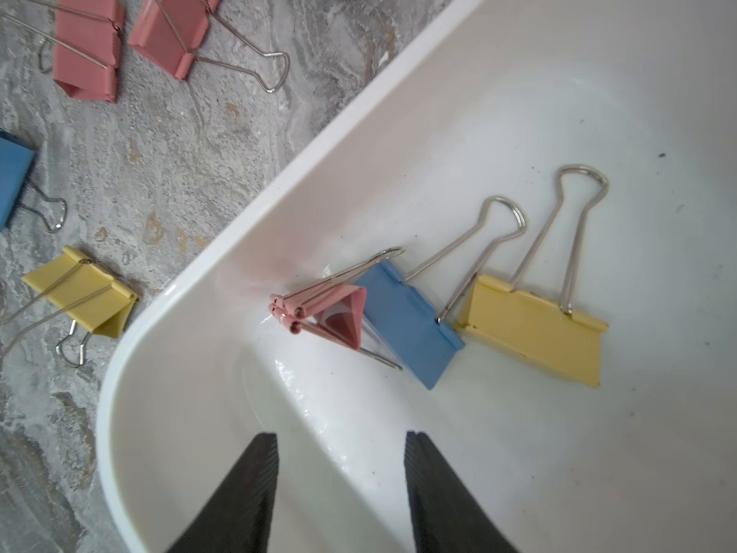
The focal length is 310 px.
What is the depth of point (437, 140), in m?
0.132
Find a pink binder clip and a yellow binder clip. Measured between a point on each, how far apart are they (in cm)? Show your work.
Pink binder clip: at (169, 29), depth ≈ 14.9 cm
Yellow binder clip: at (535, 327), depth ≈ 12.1 cm
Offset in the image plane ≈ 20.5 cm
Depth offset = 14.9 − 12.1 = 2.8 cm
Straight-line distance = √(offset in the image plane² + depth offset²) = √(20.5² + 2.8²) = 20.7 cm
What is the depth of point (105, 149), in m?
0.174
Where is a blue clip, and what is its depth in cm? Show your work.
Position in the image: (424, 342)
Edge pixels: (385, 342), (524, 217)
Size in the image = √((524 − 385)² + (342 − 217)²) = 187 px
Actual size ≈ 7.8 cm
Depth = focal length × actual size / size in the image = 310 × 7.8 / 187 = 12.9 cm
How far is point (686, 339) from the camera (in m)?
0.123
